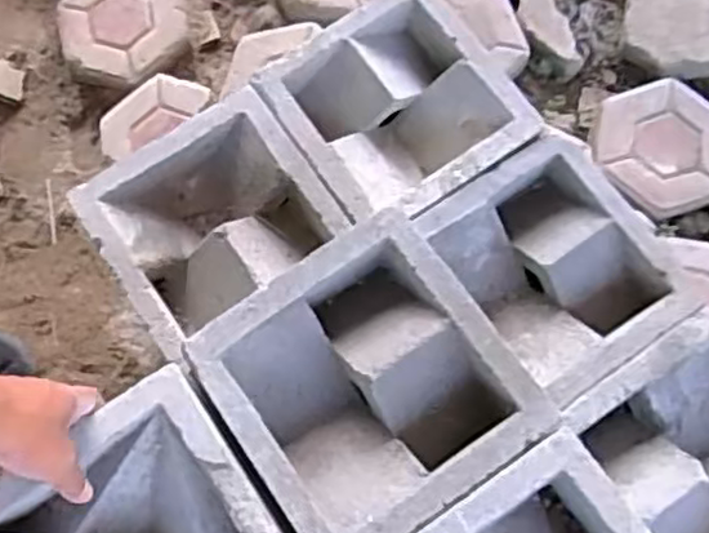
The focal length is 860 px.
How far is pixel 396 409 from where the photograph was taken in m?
0.639

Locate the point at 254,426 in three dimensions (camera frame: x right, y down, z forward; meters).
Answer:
(-0.071, 0.113, 0.612)

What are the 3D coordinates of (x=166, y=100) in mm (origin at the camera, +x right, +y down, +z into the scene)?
(-281, -250, 1258)

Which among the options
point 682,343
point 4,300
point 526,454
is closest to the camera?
point 526,454

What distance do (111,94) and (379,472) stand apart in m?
0.887

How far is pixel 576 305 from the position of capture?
0.813 meters

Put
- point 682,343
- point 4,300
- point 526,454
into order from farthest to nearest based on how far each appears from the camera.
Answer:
1. point 4,300
2. point 682,343
3. point 526,454

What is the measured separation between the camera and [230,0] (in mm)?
1372

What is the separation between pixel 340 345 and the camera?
655 mm

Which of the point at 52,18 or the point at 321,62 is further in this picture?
the point at 52,18

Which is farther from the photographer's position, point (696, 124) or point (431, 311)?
point (696, 124)

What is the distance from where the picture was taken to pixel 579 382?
29.17 inches

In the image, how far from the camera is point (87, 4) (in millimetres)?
1316

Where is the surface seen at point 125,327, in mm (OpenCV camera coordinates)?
(-334, 89, 1236)

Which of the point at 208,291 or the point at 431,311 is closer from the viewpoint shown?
the point at 431,311

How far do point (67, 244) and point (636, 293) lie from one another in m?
0.837

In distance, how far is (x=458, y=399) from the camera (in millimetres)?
656

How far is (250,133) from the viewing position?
78.7cm

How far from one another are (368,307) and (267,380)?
0.098 m

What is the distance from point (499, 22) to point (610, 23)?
0.219 meters

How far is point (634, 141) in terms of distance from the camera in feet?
4.320

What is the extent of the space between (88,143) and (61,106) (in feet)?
0.287

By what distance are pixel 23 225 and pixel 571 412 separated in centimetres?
89.6
